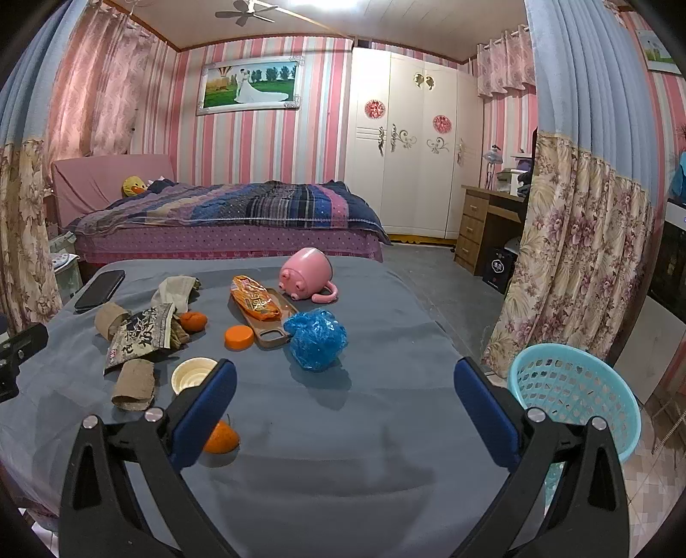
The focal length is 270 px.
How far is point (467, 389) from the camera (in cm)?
9.1
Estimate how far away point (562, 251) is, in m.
0.69
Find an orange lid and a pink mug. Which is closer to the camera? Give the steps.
Orange lid: pixel (239, 337), depth ≈ 31.6 cm
Pink mug: pixel (305, 275), depth ≈ 42.0 cm
Comparison: 31.6 < 42.0
Closer to the camera: orange lid
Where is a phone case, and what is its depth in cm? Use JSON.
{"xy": [269, 332], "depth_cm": 34.8}
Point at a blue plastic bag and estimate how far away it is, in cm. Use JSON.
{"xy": [316, 339], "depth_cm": 27.3}
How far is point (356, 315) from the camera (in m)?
0.40
